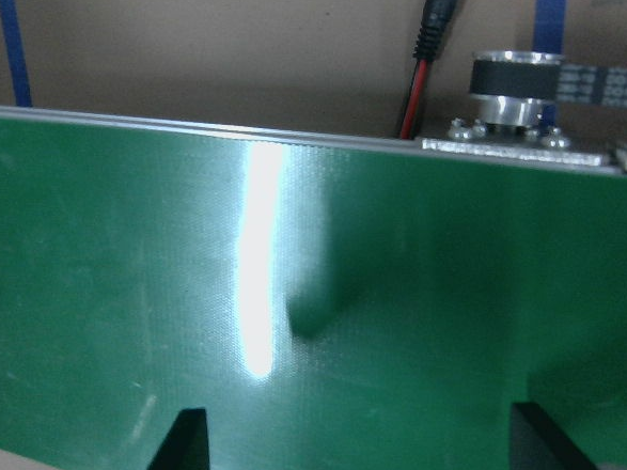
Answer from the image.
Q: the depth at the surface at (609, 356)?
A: 5.3 in.
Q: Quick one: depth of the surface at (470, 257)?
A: 5.5 in.
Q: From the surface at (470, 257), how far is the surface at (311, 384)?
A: 2.7 in.
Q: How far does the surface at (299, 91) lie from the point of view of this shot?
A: 8.3 in.
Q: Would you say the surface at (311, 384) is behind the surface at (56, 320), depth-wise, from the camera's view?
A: No.
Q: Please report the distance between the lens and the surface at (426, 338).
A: 5.9 in.
